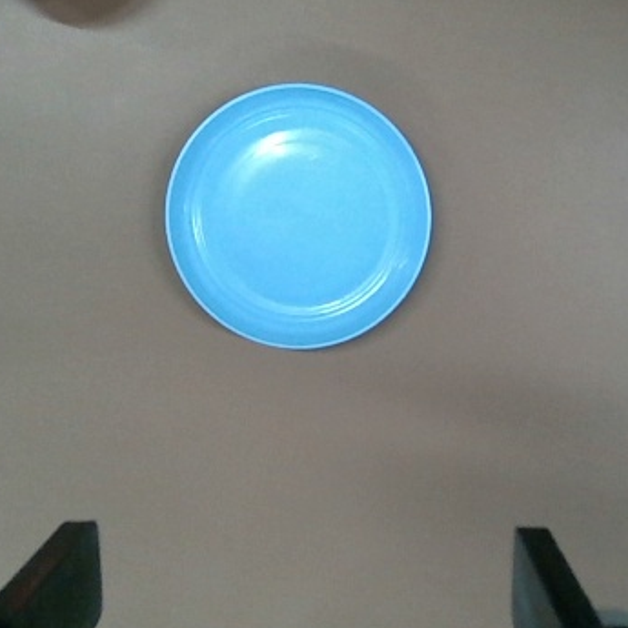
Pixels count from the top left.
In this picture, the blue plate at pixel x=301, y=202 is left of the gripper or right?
left
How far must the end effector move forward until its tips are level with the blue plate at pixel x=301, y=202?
39.2 centimeters
